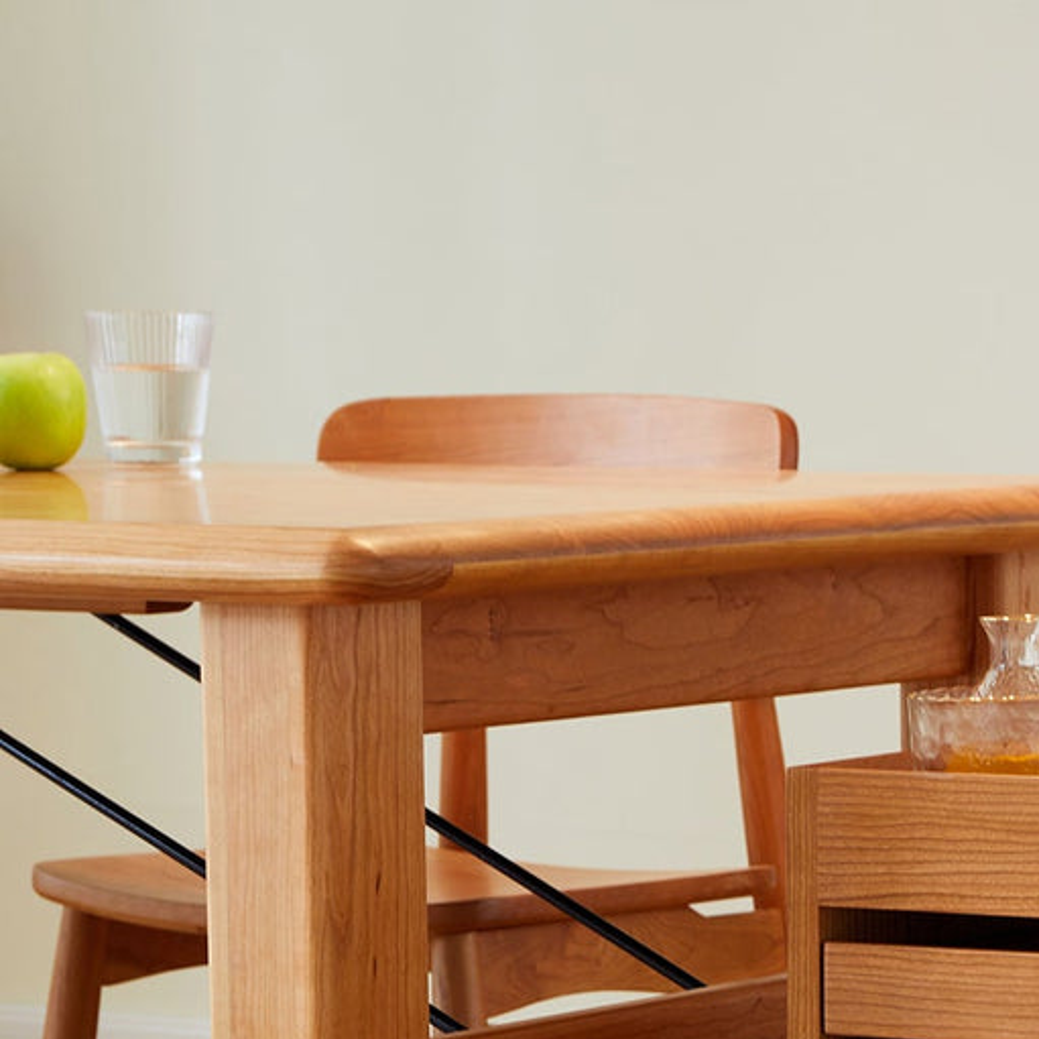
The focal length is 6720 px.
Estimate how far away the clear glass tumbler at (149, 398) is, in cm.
487.9
